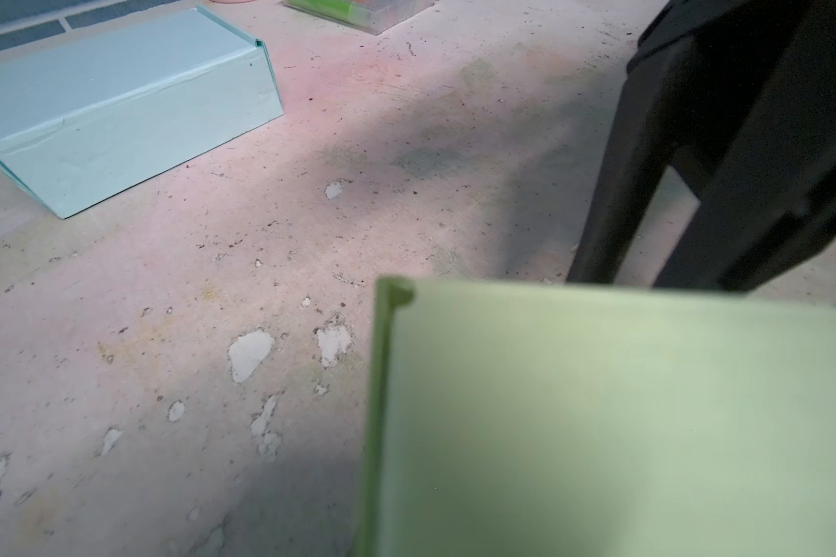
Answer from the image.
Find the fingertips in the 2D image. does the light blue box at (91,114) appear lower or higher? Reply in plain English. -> In the 2D image, the light blue box at (91,114) appears higher than the fingertips.
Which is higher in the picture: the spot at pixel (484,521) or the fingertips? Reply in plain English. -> The fingertips are higher in the picture.
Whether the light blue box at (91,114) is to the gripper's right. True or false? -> false
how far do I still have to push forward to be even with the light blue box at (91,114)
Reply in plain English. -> The fingertips would draw level with the light blue box at (91,114) after a forward move of 13.6 cm.
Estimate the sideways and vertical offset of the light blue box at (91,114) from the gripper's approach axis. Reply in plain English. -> The alignment correction needed for the light blue box at (91,114) in the gripper's frame is 16.2 cm to the left and 9.0 cm up.
